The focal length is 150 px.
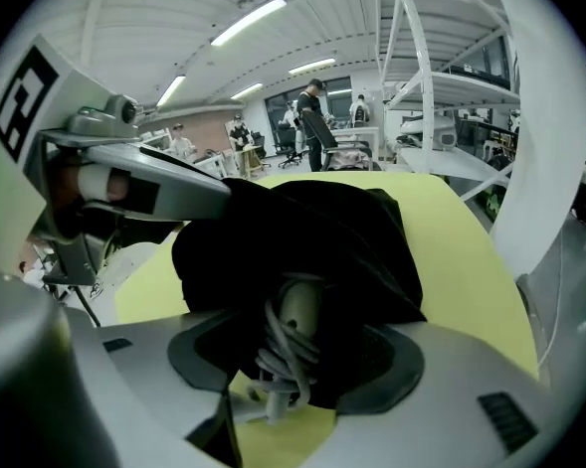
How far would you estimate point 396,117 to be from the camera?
10.315 feet

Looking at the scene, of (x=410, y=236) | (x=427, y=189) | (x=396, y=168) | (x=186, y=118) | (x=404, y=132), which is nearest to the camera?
(x=410, y=236)

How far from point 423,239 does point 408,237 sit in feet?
0.075

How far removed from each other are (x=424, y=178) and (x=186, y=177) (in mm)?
501

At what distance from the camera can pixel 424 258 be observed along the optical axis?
0.160m

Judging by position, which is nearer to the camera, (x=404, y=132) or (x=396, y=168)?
(x=404, y=132)

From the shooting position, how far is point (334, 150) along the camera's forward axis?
1004 mm

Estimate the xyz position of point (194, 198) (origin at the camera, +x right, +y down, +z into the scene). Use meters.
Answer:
(-0.057, -0.021, 0.077)

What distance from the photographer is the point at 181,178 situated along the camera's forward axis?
6.5 cm

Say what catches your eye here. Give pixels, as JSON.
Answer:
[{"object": "hair dryer", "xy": [299, 316]}]

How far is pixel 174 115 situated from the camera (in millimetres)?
3111

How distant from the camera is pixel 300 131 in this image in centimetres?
234.7

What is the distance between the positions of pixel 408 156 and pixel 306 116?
0.780 meters

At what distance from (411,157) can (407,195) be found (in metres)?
0.724

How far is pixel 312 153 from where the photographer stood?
2.236m

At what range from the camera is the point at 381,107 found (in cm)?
336.0

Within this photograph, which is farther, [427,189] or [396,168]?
[396,168]

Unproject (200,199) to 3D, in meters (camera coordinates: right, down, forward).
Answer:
(-0.056, -0.021, 0.081)
